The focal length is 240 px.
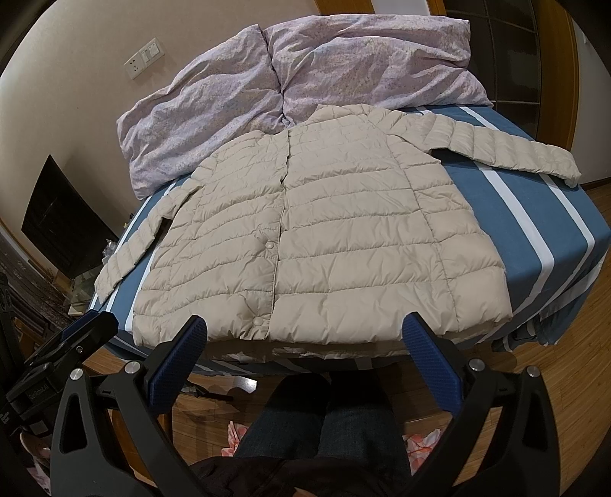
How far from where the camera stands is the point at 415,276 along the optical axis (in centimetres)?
21.3

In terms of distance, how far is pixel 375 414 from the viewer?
1.088 feet

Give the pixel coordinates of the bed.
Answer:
(535, 214)

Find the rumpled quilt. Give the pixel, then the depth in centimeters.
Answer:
(306, 73), 48.4 centimeters

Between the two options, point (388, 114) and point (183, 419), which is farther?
point (183, 419)

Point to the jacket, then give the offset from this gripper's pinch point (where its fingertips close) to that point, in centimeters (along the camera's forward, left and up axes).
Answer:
[321, 229], offset (15.2, -1.9, 5.9)

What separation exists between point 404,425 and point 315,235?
0.848 metres

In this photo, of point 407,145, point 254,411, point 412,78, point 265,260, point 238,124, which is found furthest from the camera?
point 254,411

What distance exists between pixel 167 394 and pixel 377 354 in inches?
7.50

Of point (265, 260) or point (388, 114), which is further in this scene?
point (388, 114)

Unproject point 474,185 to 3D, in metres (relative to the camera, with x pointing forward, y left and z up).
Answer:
(0.275, -0.252, 0.094)

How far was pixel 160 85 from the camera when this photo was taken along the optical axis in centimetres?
55.4

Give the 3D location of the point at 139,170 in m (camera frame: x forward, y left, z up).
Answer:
(0.649, 0.582, 0.277)

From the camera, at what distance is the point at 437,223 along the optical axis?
0.237m

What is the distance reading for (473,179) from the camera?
28.1cm

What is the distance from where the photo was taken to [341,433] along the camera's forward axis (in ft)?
1.016

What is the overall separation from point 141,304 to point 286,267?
262 millimetres

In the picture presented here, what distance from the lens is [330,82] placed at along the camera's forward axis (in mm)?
480

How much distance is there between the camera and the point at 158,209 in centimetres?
48.3

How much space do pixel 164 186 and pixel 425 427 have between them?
129.6 centimetres
